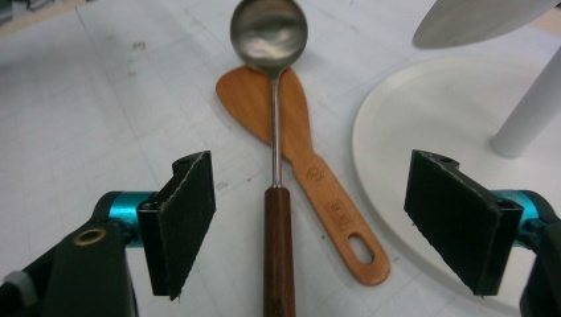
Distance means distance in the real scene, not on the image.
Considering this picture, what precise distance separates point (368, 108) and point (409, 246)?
0.111 meters

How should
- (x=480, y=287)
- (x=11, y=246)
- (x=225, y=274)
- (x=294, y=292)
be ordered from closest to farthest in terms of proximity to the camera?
(x=480, y=287)
(x=294, y=292)
(x=225, y=274)
(x=11, y=246)

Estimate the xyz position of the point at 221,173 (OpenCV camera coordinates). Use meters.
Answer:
(-0.046, 0.012, 0.222)

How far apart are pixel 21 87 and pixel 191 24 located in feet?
0.667

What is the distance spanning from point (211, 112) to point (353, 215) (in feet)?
0.515

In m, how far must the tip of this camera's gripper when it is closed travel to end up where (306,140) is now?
0.112

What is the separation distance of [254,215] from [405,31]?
256 mm

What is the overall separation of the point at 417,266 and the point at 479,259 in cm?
11.2

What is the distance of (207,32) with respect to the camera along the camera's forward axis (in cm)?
34.6

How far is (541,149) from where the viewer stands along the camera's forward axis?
7.54 inches

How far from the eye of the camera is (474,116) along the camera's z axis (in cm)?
21.5

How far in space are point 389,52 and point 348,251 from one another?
211mm

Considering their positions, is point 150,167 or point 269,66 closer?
point 150,167

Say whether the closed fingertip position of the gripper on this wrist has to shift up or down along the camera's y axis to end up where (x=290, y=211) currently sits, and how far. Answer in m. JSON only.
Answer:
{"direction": "down", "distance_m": 0.028}

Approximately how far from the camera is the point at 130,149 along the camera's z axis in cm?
24.6

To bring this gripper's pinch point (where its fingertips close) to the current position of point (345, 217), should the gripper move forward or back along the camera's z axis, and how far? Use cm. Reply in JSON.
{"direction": "forward", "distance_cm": 6.9}

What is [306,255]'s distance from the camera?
0.179 m

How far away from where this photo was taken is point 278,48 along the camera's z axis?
0.871 ft

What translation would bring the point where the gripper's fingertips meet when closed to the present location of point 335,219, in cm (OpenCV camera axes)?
(2.5, 3.3, 6.9)

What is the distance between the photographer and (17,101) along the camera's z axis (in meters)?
0.306

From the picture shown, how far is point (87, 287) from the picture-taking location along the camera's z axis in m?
0.048

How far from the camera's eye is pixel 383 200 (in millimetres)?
184

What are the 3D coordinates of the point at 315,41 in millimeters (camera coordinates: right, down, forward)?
(37, -126, 310)

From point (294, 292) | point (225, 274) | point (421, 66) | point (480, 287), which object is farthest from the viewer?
point (421, 66)

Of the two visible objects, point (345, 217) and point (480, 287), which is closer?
point (480, 287)

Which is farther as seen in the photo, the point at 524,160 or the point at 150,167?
the point at 150,167

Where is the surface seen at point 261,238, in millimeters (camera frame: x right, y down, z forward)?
(-13, 53, 188)
